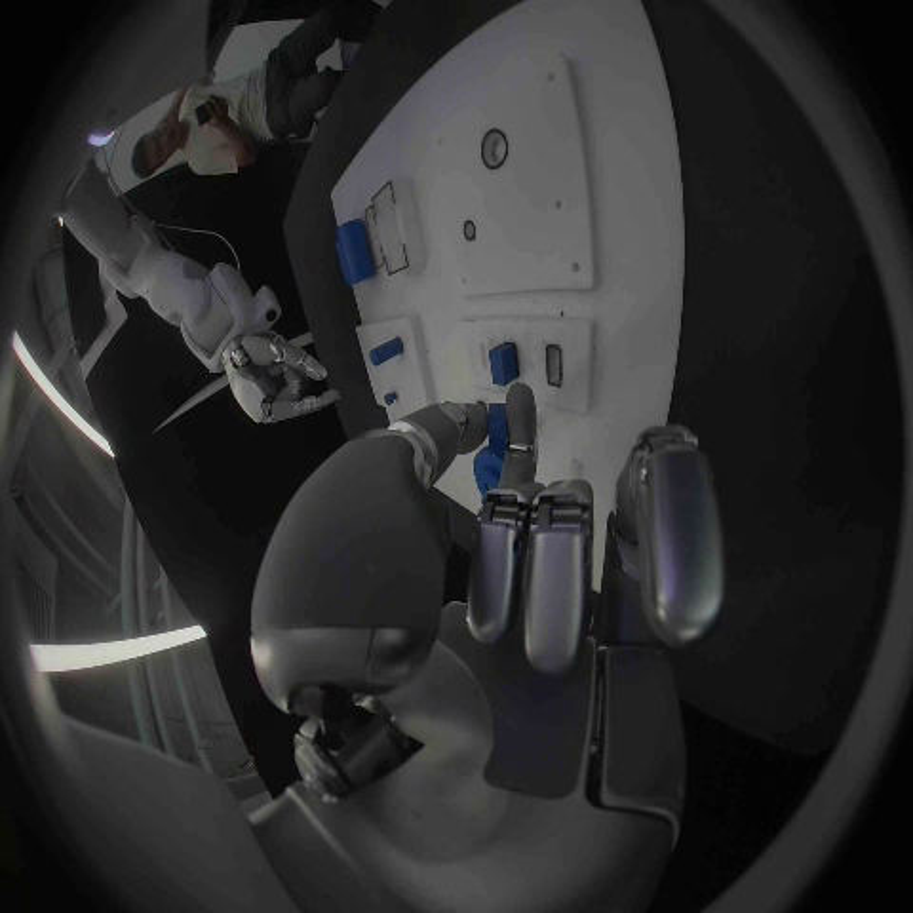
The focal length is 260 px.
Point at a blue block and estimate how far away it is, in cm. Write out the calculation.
Location: (352, 248)
Edge pixels: (347, 223), (360, 281)
Size in pixels = √((360 - 347)² + (281 - 223)²) = 59 px
True size ≈ 6.0 cm
Depth = focal length · true size / size in pixels = 260 · 6.0 / 59 = 26.4 cm
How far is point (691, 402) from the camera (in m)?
0.116
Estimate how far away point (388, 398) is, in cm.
33.3
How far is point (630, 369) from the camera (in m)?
0.135
